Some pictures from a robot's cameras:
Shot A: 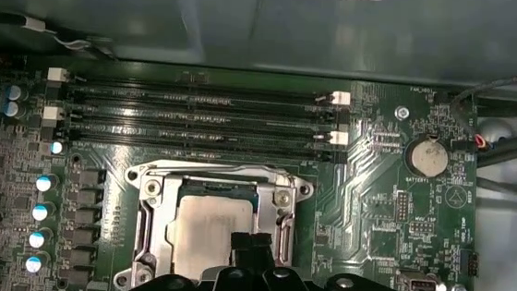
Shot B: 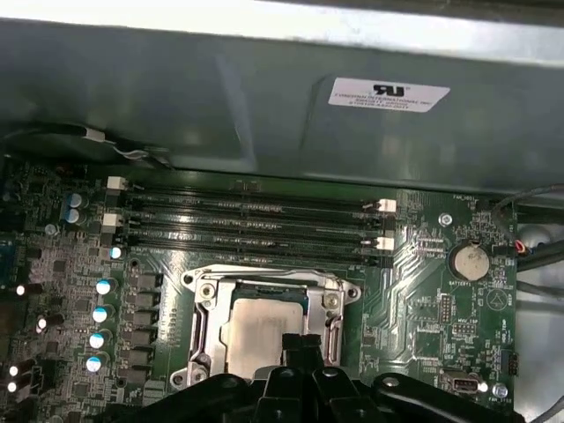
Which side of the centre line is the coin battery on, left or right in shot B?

right

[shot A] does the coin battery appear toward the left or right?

right

